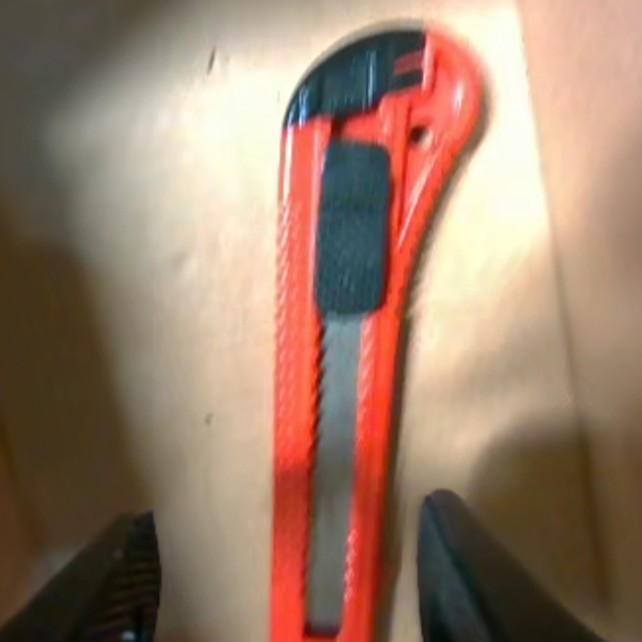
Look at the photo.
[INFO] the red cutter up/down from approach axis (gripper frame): 0.057m up.
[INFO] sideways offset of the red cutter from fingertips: 0.020m right.
